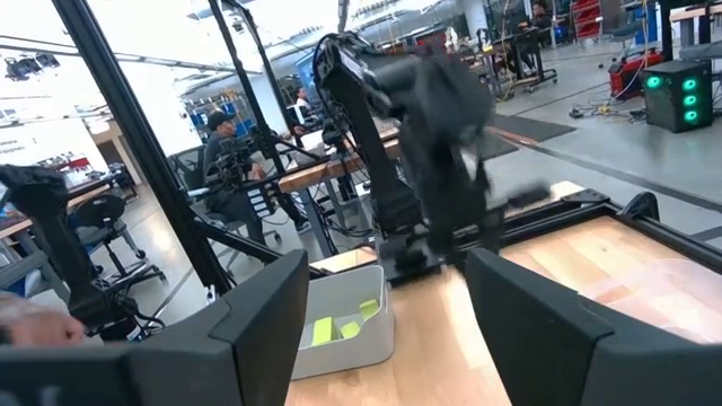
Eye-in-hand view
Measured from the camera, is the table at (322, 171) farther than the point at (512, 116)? no
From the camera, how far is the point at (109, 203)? 3.3 metres
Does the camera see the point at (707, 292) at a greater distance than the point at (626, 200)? no
